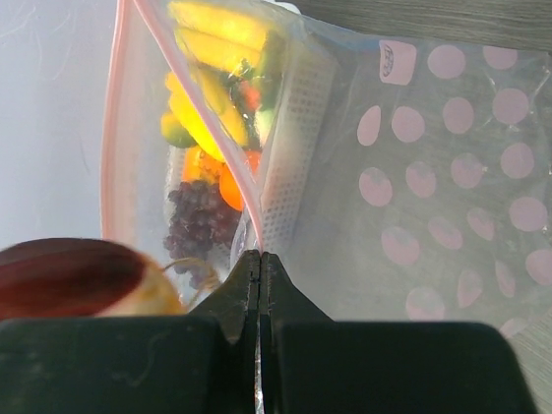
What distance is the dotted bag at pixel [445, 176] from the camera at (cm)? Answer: 38.4 cm.
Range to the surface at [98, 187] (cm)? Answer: 67.3 cm.
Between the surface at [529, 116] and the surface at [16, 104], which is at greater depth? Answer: The surface at [16, 104].
